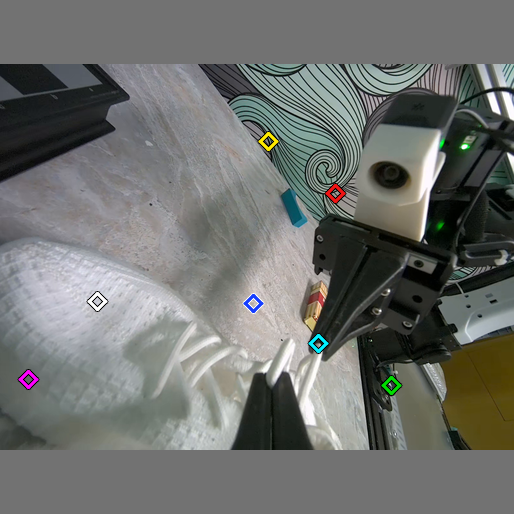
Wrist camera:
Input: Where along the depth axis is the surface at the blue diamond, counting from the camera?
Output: 10.1 in
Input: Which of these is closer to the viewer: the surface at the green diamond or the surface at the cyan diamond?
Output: the surface at the cyan diamond
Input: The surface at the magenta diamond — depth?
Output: 3.8 in
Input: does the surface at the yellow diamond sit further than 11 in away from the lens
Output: yep
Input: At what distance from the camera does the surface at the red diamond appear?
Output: 24.1 in
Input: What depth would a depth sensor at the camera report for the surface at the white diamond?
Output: 4.8 in
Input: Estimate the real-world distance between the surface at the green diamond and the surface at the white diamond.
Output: 19.7 in
